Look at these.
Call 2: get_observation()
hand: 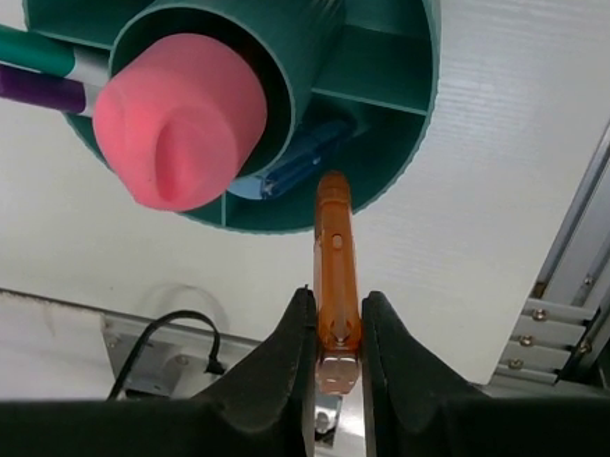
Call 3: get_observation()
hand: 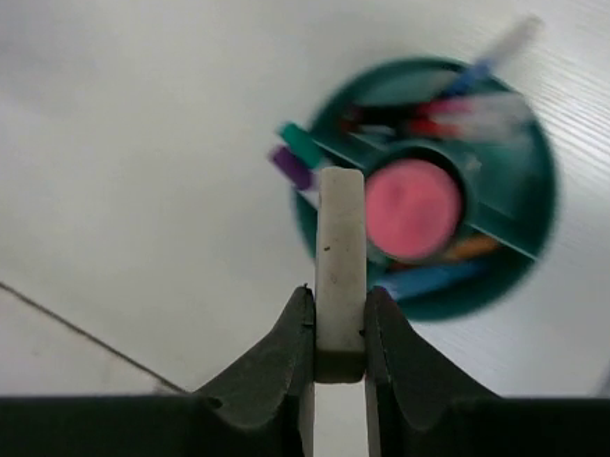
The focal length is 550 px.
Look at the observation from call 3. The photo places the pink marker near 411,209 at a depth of 9.4 in.
